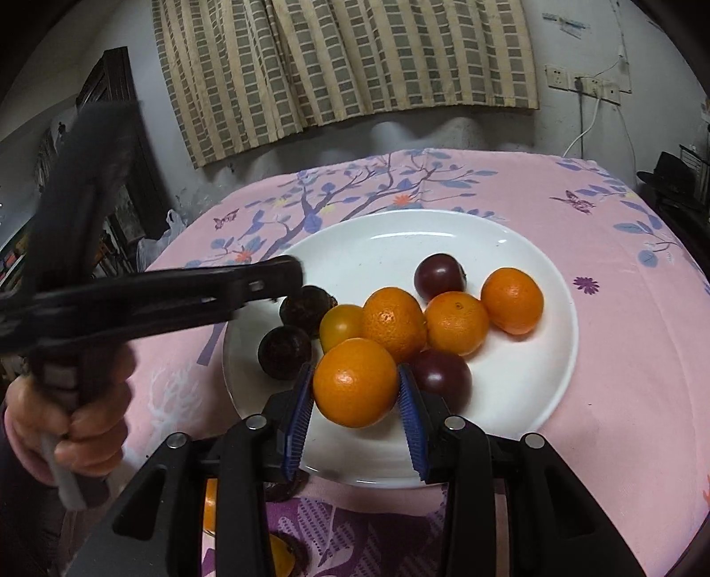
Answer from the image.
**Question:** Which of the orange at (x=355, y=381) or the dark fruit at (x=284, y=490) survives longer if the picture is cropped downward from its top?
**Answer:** the dark fruit

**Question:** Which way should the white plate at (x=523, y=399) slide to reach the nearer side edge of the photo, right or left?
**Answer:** right

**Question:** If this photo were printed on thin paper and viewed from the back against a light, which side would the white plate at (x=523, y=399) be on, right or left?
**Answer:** left

